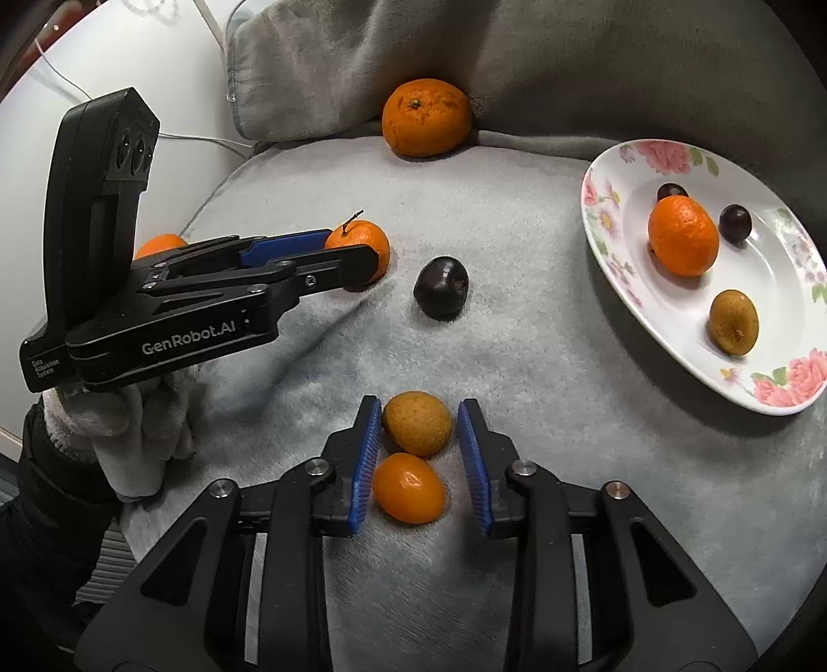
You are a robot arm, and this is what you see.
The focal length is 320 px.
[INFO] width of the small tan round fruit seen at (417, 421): 1 in.
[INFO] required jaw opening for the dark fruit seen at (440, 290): 1 in.
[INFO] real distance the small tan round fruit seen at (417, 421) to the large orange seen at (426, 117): 8 in.
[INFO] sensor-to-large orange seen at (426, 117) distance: 8 in.
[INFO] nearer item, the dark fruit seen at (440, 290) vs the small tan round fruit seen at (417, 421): The small tan round fruit.
